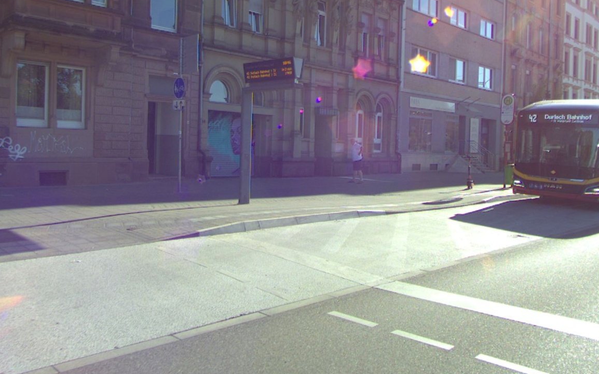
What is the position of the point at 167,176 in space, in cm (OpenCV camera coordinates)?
(-460, -35, 1757)

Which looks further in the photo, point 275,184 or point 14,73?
point 275,184

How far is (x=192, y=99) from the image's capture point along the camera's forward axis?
18.2m

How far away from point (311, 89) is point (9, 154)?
1297 cm

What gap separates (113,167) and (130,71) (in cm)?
304

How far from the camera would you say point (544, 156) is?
17208 mm

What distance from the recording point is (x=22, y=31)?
1234cm

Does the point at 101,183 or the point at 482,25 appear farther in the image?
the point at 482,25

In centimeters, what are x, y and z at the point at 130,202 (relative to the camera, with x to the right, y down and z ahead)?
(-382, 35, 1129)

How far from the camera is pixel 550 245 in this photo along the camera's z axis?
9421 mm

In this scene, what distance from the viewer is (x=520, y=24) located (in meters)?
40.0

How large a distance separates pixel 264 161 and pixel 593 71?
45287 mm

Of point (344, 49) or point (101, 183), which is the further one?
point (344, 49)

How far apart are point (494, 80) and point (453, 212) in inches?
1101

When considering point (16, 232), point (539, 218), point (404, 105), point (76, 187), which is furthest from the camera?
point (404, 105)

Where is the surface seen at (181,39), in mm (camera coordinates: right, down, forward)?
(-3324, -4037, 14109)

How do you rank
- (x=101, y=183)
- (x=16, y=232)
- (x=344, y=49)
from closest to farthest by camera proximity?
(x=16, y=232) < (x=101, y=183) < (x=344, y=49)

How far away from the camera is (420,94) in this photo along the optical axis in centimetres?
3014

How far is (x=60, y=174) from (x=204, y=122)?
579cm

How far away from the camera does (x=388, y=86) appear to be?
2766 centimetres

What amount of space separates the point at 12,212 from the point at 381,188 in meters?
12.7

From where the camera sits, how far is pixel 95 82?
15.0 m

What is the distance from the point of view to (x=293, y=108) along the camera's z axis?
71.6 feet
